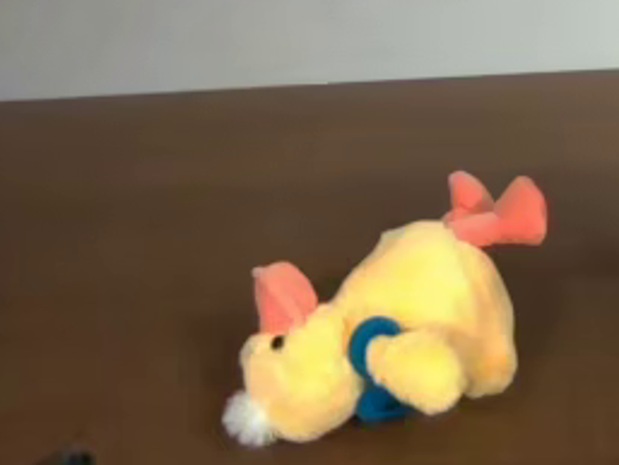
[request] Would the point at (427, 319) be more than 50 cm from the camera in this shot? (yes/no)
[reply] no
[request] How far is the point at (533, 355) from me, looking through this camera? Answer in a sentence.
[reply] The depth is 34.4 cm.
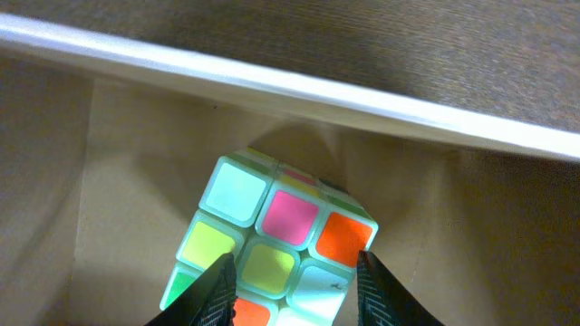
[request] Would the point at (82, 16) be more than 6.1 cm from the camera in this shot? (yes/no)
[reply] yes
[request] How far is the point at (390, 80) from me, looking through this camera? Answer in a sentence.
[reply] The depth is 14.7 cm.
